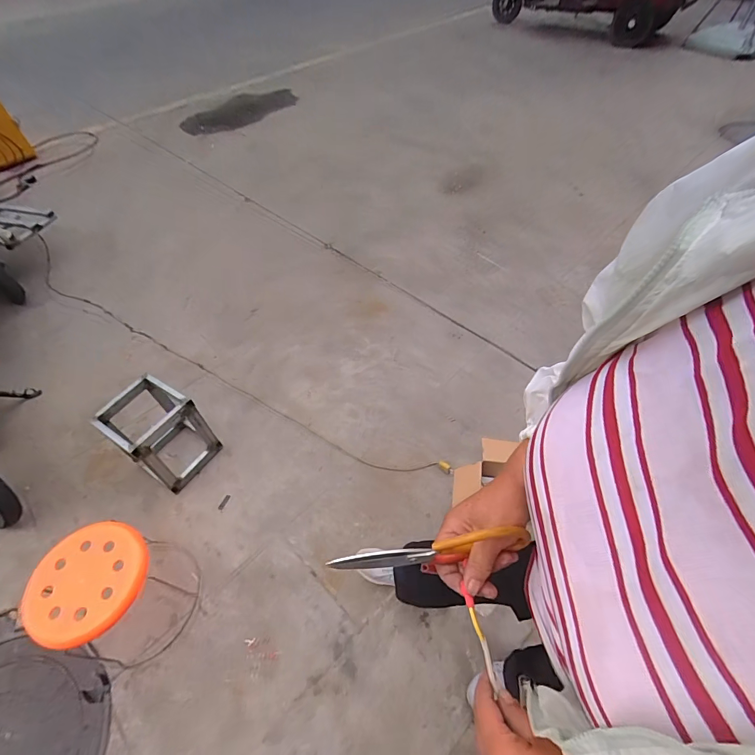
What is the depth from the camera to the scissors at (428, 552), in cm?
38.9
